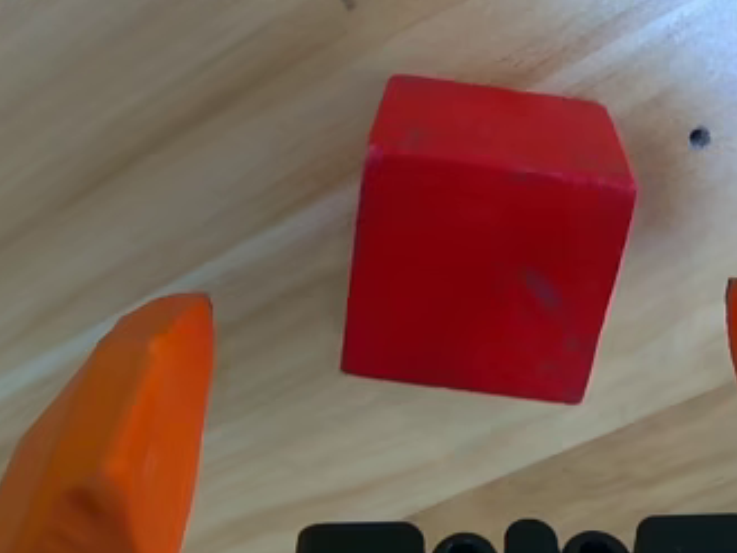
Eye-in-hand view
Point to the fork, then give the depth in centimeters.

no fork in this image

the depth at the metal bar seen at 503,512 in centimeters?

not in the image

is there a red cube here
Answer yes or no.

yes

